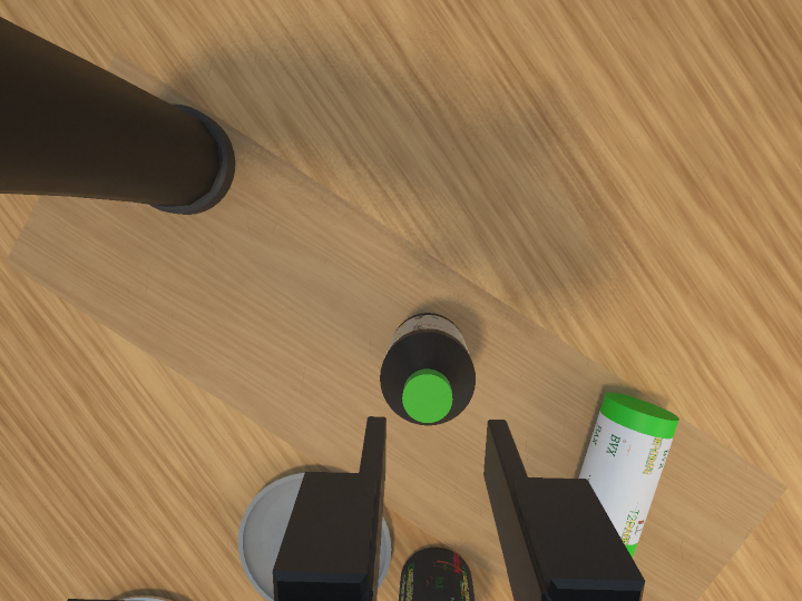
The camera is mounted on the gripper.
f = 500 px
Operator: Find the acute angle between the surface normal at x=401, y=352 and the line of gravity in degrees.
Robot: 55 deg
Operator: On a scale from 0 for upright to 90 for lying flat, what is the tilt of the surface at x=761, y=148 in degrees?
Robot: 90 deg
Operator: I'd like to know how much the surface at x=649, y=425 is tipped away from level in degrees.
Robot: 6 deg
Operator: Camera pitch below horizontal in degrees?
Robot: 83 deg
